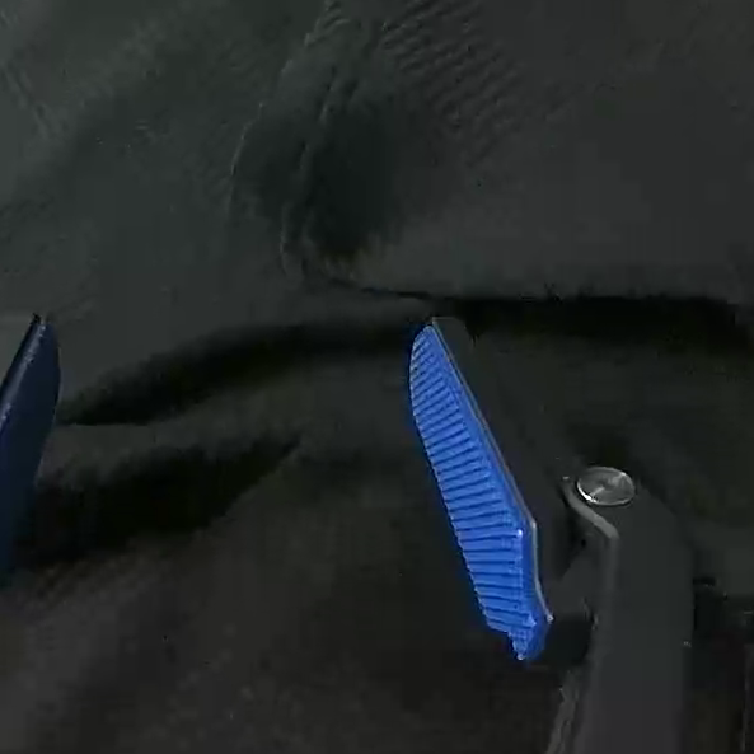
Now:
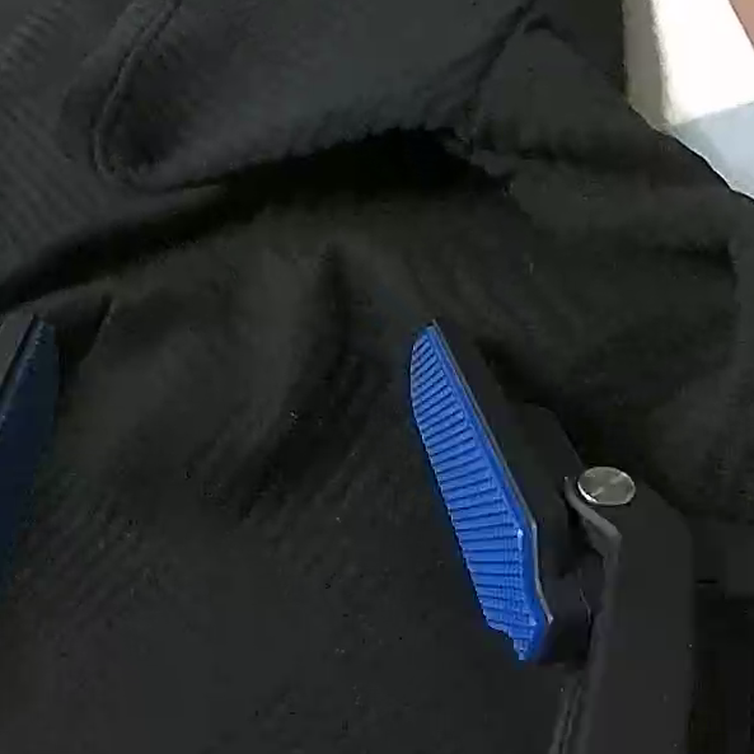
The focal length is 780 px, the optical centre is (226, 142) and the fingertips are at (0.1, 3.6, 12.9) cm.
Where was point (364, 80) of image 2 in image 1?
[626, 208]
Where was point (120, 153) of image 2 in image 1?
[315, 235]
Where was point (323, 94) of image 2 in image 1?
[571, 213]
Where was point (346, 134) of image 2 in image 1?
[617, 283]
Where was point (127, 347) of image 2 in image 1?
[315, 492]
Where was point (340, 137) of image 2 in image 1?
[609, 286]
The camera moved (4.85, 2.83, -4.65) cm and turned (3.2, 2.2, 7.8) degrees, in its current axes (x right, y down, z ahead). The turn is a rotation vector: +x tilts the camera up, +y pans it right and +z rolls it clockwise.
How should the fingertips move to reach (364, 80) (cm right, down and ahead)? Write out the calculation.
In image 1: (626, 208)
Lens distortion: too large to triangulate
Depth by eye ≈ 20.0 cm
Right of the camera = (x - centre x) * depth / focal length = (364 - 226) * 20.0 / 780 = 3.5 cm
Down from the camera = (y - centre y) * depth / focal length = (80 - 142) * 20.0 / 780 = -1.6 cm
From the fingertips = (right, down, depth) - fingertips = (3.5, -1.6, 20.0) - (0.1, 3.6, 12.9) = (3.4, -5.2, 7.1) cm
Would closing now pinch that exact spot? no
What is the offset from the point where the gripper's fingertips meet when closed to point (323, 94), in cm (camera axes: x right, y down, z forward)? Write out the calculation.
In image 1: (571, 213)
Lens distortion: too large to triangulate
Depth by eye ≈ 20.7 cm
Right of the camera = (x - centre x) * depth / focal length = (323 - 226) * 20.7 / 780 = 2.6 cm
Down from the camera = (y - centre y) * depth / focal length = (94 - 142) * 20.7 / 780 = -1.3 cm
From the fingertips = (right, down, depth) - fingertips = (2.6, -1.3, 20.7) - (0.1, 3.6, 12.9) = (2.5, -4.9, 7.8) cm
Would closing now pinch that exact spot? no
